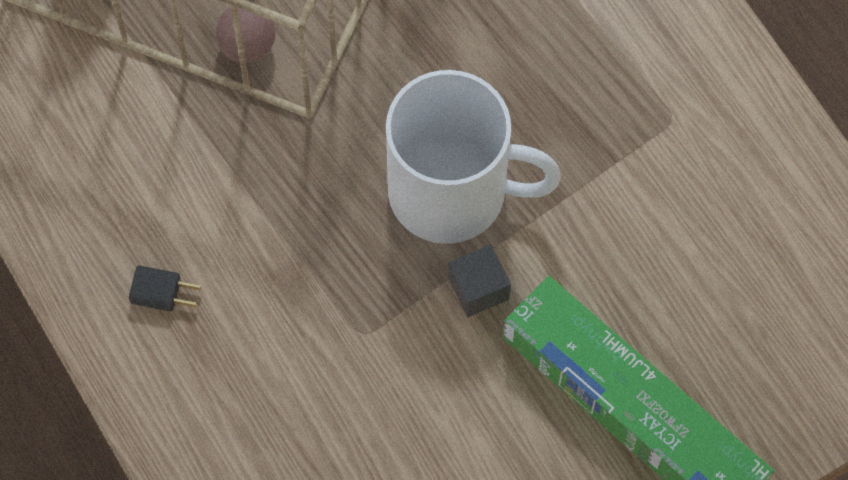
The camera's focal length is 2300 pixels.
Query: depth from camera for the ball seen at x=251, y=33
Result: About 1.61 m.
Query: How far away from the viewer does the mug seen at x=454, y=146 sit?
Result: That's 1.62 m.
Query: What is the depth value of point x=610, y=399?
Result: 1.52 m, roughly.
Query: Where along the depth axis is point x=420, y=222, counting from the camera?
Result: Depth: 1.57 m.
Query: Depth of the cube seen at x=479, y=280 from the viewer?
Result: It's about 1.56 m away.
